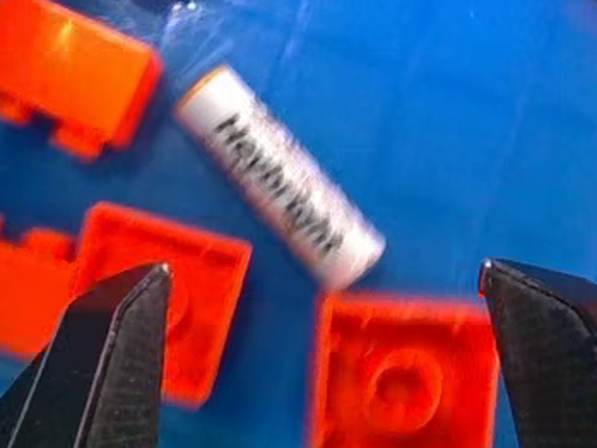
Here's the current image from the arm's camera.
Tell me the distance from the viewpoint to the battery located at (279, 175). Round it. 14 cm
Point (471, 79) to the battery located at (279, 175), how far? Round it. 5 cm
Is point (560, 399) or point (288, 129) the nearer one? Point (560, 399)
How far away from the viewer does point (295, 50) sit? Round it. 15 cm
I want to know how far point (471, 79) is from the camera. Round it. 15 cm
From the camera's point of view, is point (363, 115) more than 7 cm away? Yes
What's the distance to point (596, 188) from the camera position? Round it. 15 cm
